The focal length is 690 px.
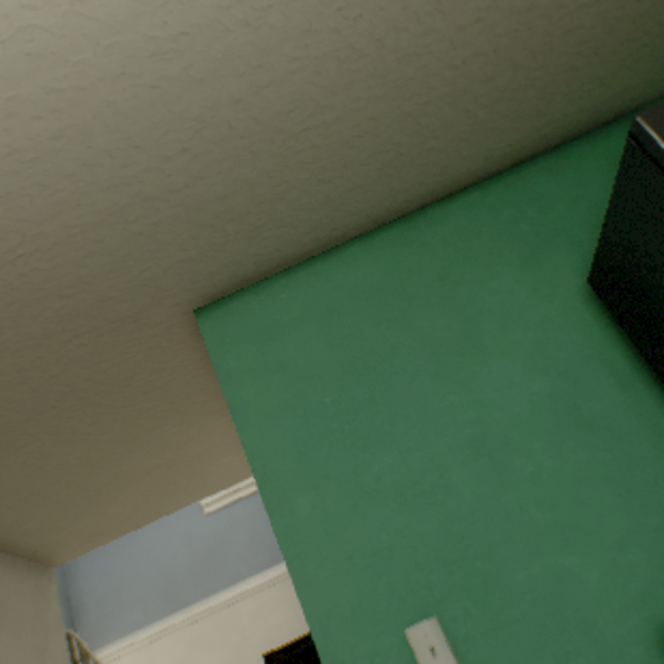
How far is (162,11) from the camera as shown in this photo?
4.27ft

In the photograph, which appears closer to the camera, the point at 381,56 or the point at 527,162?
the point at 381,56

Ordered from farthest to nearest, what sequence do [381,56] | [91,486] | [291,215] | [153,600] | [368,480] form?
[153,600], [91,486], [291,215], [368,480], [381,56]

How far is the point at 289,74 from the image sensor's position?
60.1 inches

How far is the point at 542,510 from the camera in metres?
1.64

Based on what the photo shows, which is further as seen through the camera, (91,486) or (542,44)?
(91,486)

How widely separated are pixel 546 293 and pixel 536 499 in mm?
577

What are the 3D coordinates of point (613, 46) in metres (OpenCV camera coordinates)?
(0.77, -0.78, 1.86)

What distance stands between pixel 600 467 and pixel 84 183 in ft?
4.52

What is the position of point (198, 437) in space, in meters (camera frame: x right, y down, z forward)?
(-0.53, 0.42, 2.77)

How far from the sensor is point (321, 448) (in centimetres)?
181

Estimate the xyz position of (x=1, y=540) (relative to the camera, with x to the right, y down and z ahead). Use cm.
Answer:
(-135, 85, 282)

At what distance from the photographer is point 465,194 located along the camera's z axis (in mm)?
2106

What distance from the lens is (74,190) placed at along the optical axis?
155 cm

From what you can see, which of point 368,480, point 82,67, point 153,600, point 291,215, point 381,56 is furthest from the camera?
point 153,600

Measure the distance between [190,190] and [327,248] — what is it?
534 mm

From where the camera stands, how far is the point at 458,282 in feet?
6.45

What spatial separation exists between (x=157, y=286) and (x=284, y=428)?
535mm

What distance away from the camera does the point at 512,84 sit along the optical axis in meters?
1.83

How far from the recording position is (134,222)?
5.58ft

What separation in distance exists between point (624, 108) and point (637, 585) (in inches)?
55.0

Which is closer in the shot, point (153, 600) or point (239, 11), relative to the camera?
point (239, 11)

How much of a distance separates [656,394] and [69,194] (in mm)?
1489
